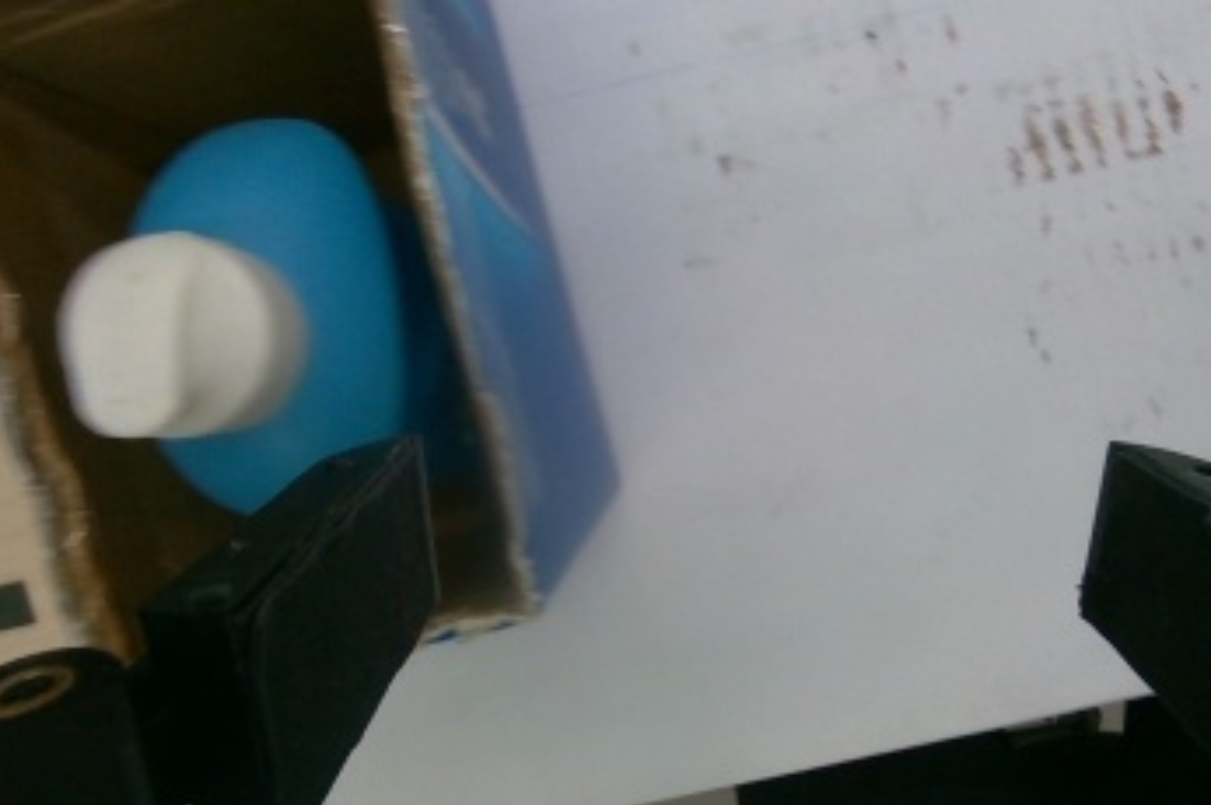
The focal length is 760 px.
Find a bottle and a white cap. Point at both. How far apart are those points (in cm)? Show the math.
Bottle: at (250, 355), depth ≈ 12.3 cm
White cap: at (180, 313), depth ≈ 11.5 cm
Difference across the image ≈ 0.8 cm
Depth difference = 12.3 − 11.5 = 0.8 cm
Straight-line distance = √(difference across the image² + depth difference²) = √(0.8² + 0.8²) = 1.1 cm
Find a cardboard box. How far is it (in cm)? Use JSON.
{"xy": [82, 85], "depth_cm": 18.9}
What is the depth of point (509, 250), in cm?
21.3
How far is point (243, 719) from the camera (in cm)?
6.1
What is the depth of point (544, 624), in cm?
32.6
